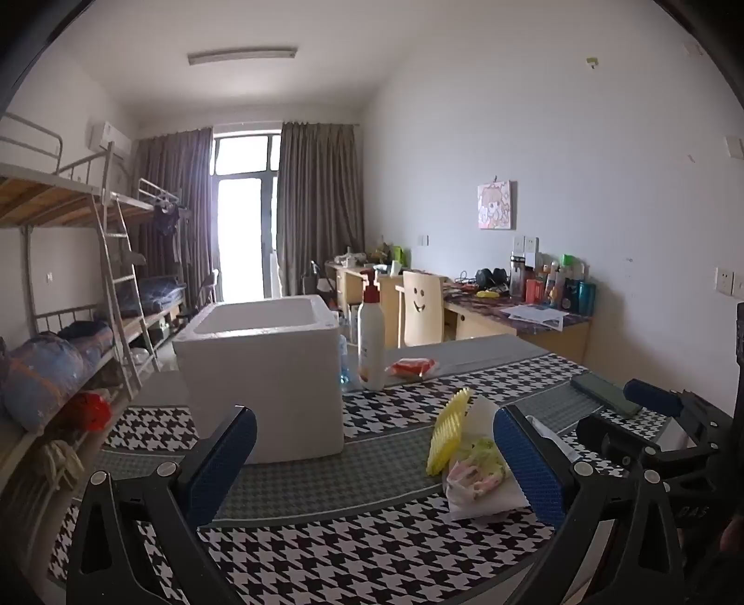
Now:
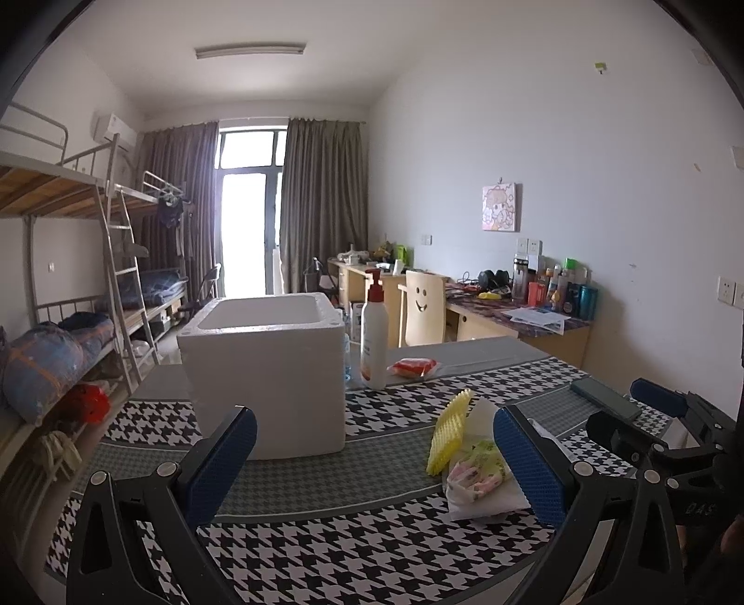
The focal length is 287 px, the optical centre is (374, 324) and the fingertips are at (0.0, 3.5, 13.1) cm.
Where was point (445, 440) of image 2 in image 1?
[443, 439]
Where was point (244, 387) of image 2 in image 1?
[242, 391]
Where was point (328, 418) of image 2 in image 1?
[326, 420]
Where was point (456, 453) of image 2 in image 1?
[455, 452]
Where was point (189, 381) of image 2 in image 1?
[186, 387]
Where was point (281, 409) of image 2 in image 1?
[279, 412]
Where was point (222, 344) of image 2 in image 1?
[218, 348]
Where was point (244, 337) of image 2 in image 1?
[240, 341]
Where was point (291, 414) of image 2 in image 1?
[289, 416]
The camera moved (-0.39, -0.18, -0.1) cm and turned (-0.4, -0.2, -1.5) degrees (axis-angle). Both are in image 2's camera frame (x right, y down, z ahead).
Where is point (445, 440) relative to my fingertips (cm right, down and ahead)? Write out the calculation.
In image 1: (443, 439)
Lens distortion: small
With the camera's turn undone = (443, 439) rotated by (0.4, 0.2, 1.5) degrees = (441, 439)
Shift in x = 441 - 445 = -4 px, too small to triangulate
Estimated depth ≈ 27.4 cm
Right of the camera ≈ 7.4 cm
Down from the camera ≈ 12.0 cm
From the fingertips = (right, down, depth) - fingertips = (7.4, 12.0, 27.4) - (0.0, 3.5, 13.1) = (7.4, 8.5, 14.3) cm
Would the fingertips close on that exact spot? no
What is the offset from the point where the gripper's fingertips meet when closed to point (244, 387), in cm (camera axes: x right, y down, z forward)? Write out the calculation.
In image 1: (242, 391)
Lens distortion: small
With the camera's turn undone = (242, 391) rotated by (0.4, 0.2, 1.5) degrees = (242, 385)
Shift in x = 242 - 244 = -2 px, too small to triangulate
Estimated depth ≈ 25.9 cm
Right of the camera ≈ -12.8 cm
Down from the camera ≈ 6.3 cm
From the fingertips = (right, down, depth) - fingertips = (-12.8, 6.3, 25.9) - (0.0, 3.5, 13.1) = (-12.8, 2.8, 12.8) cm
Would the fingertips close on that exact spot? no
